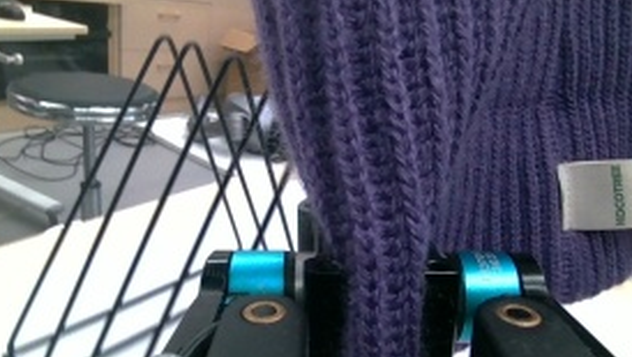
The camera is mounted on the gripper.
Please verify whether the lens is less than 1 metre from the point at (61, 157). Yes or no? No.
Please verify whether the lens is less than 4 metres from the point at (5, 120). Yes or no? Yes.
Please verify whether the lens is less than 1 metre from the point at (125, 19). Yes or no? No.
